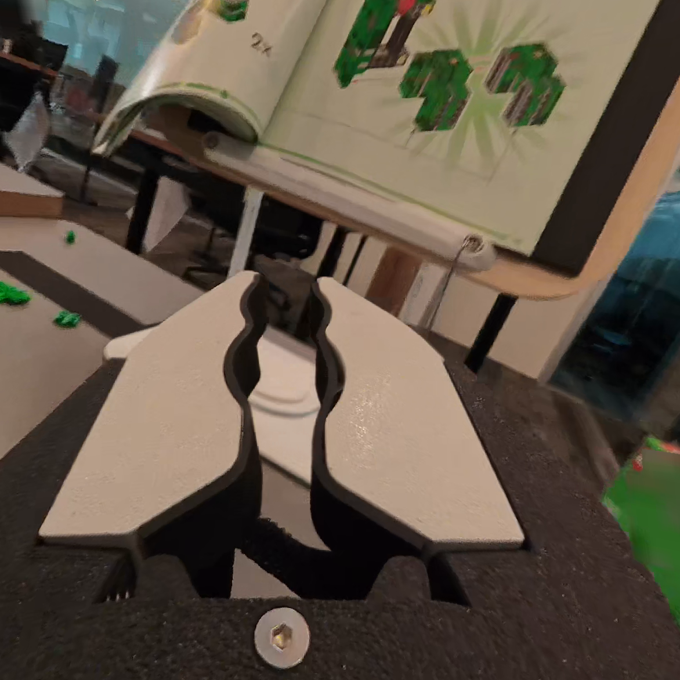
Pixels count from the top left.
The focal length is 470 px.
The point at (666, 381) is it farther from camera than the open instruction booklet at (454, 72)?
yes
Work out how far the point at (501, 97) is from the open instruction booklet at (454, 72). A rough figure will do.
approx. 34 mm
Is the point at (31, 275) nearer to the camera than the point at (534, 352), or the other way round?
the point at (31, 275)
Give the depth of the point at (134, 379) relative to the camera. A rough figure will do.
approx. 85 mm
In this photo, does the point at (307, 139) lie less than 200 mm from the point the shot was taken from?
no
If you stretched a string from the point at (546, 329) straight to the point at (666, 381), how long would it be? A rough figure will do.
approx. 808 mm
